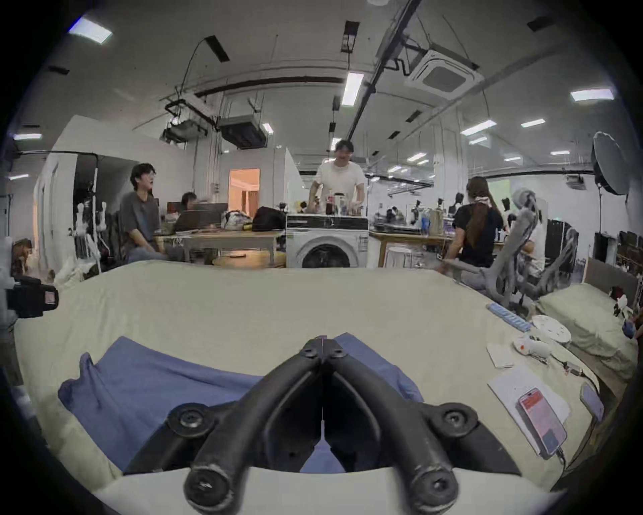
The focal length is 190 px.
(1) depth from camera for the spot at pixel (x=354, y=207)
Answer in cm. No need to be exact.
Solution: 141 cm
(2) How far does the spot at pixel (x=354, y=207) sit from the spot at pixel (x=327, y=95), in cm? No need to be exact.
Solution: 631 cm
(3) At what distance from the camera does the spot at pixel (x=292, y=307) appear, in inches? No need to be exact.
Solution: 22 in
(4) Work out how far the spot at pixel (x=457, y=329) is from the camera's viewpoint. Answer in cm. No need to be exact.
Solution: 42 cm
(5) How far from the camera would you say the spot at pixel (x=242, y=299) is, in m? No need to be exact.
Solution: 0.59 m
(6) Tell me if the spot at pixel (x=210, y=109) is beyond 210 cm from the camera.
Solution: yes
